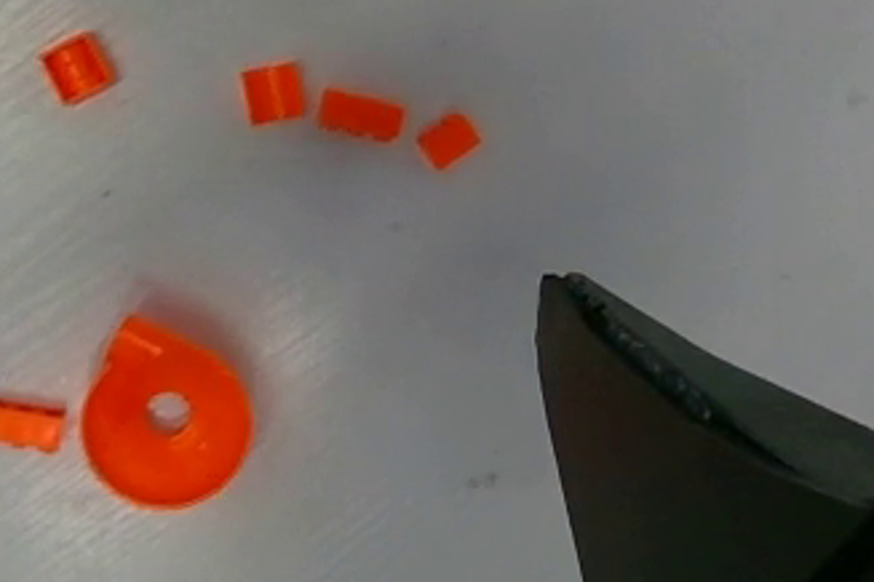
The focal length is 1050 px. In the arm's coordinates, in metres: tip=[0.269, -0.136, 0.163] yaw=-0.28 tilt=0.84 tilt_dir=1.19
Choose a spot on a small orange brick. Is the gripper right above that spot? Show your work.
Small orange brick: pixel (447, 142)
Going straight down, the gripper lands at: (223, 200)
Error right in the picture ≈ 0.065 m
Error up in the picture ≈ 0.018 m
Picture right, in the arm's axes = (cos(yaw), sin(yaw)) = (cos(-0.28), sin(-0.28)) = (0.961, -0.276)
Picture up, in the arm's axes = (-sin(yaw), cos(yaw)) = (0.276, 0.961)
Move = error right × picture right + error up × picture up = 0.065 × (0.961, -0.276) + 0.018 × (0.276, 0.961) = (0.067, -0.001) m
New position = tip + move = (0.269, -0.136) + (0.067, -0.001) = (0.336, -0.137) m
Length of the move = √(0.067² + (-0.001)²) = 0.067 m
Lined up (within 0.02 m)? 0.067 ≥ 0.02, so no
